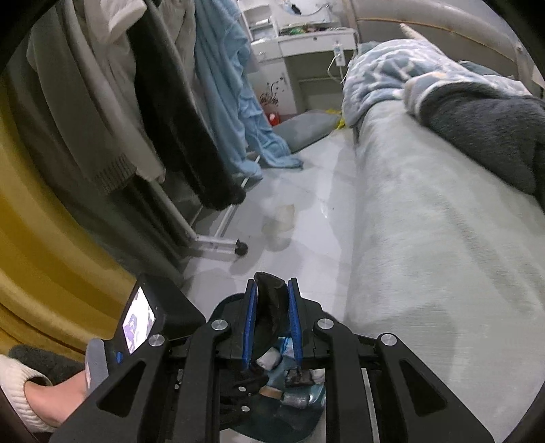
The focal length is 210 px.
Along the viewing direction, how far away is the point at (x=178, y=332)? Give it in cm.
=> About 9.0 centimeters
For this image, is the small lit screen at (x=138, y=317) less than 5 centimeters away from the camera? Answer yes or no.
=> No
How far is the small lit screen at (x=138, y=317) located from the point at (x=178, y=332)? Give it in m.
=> About 0.042 meters
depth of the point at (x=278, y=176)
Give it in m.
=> About 1.011 meters
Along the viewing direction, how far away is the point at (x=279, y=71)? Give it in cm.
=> About 109.6 centimeters
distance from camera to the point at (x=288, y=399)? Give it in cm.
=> About 39.0 centimeters
